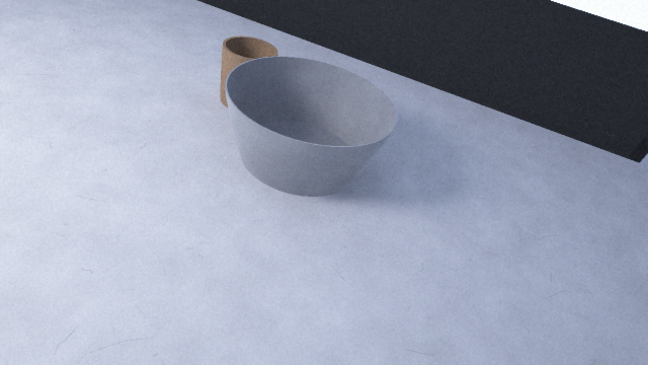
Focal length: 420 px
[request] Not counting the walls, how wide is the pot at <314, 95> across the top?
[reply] 22.4 centimeters
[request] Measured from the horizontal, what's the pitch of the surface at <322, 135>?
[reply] 1 deg
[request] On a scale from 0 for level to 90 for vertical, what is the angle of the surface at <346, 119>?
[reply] 73 deg
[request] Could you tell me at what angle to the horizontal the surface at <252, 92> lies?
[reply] 74 deg
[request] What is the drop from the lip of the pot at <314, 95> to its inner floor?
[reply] 9.5 centimeters
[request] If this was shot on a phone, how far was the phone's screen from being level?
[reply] 52 deg
